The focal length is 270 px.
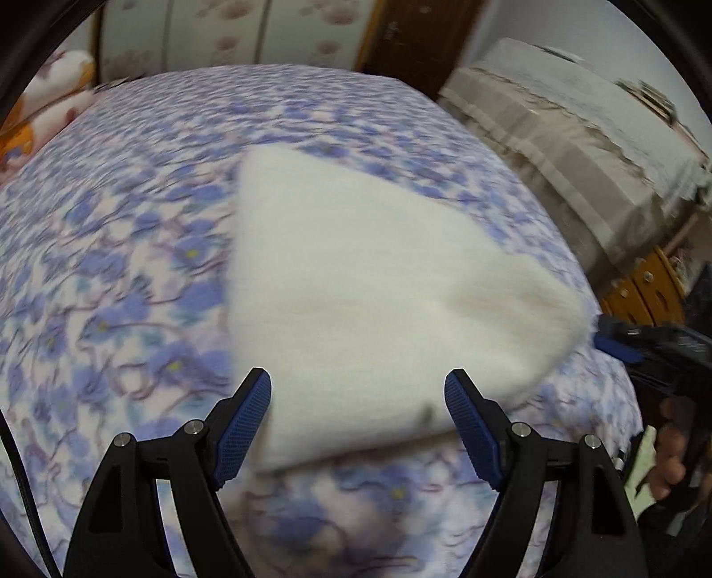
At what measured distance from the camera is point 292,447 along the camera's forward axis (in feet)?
0.417

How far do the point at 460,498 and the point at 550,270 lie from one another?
1.303ft

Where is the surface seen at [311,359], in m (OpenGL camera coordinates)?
(-0.023, -0.031, -0.145)

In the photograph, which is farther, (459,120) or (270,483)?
(459,120)

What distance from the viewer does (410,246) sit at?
0.225 m

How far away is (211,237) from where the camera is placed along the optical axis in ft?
0.865

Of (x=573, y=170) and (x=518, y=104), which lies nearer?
(x=573, y=170)

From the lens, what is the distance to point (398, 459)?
19.1 centimetres

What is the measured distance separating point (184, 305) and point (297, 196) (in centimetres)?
14.3

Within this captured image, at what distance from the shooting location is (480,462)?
7.2 cm

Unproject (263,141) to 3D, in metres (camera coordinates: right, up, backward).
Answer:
(-0.153, 0.268, -0.385)

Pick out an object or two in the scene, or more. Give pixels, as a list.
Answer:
- wooden dresser [645, 289]
- cream fleece garment [370, 285]
- blue flowered blanket [111, 276]
- beige cover [579, 125]

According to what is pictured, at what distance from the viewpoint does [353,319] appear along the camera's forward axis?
16.3 centimetres

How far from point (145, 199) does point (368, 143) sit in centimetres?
40.0

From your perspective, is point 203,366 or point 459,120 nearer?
point 203,366

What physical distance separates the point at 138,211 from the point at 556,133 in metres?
1.366

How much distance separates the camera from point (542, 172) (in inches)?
33.69

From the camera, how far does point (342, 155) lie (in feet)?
1.313
